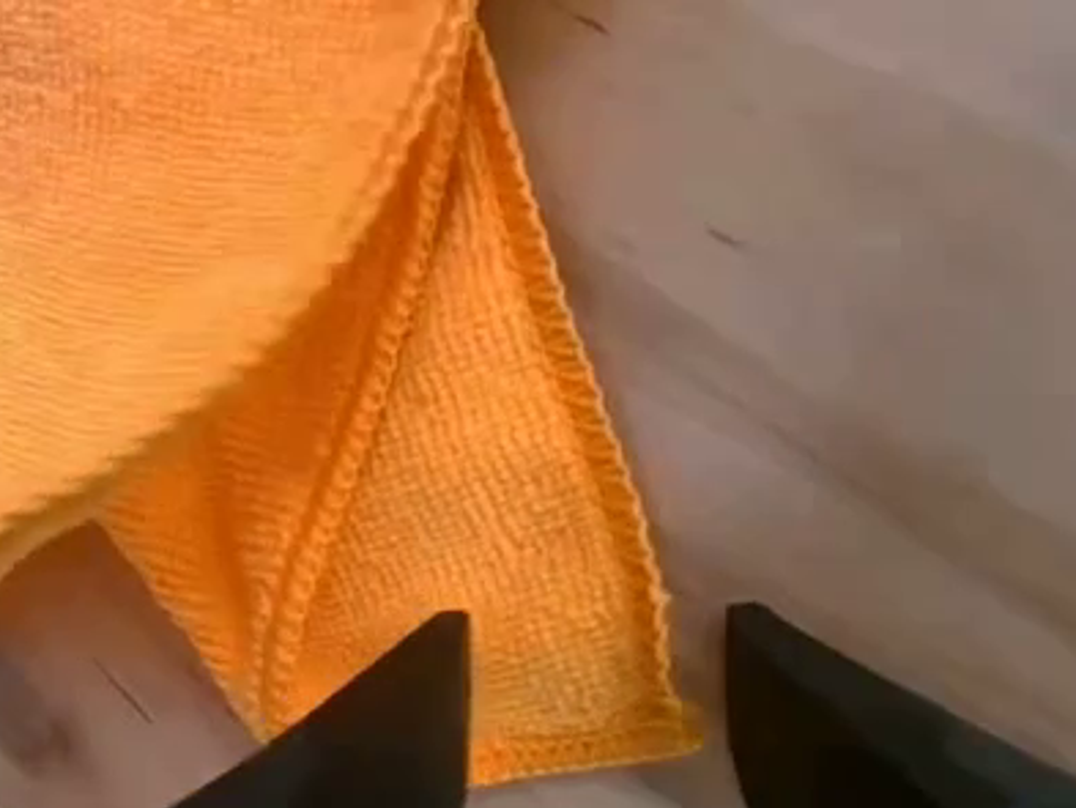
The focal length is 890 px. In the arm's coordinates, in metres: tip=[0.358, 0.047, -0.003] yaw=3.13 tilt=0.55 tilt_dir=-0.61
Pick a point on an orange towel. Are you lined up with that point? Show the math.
Orange towel: pixel (88, 258)
Where the gripper would land: (615, 640)
Gap right in the picture ≈ -0.074 m
Gap up in the picture ≈ 0.050 m
Picture right, in the arm's axes = (cos(yaw), sin(yaw)) = (cos(3.13), sin(3.13)) = (-1.000, 0.012)
Picture up, in the arm's axes = (-sin(yaw), cos(yaw)) = (-0.012, -1.000)
Move = gap right × picture right + gap up × picture up = -0.074 × (-1.000, 0.012) + 0.050 × (-0.012, -1.000) = (0.073, -0.051) m
Target = tip + move = (0.358, 0.047) + (0.073, -0.051) = (0.431, -0.004) m
Length of the move = √(0.073² + (-0.051)²) = 0.089 m
Lined up (within 0.02 m)? 0.089 ≥ 0.02, so no
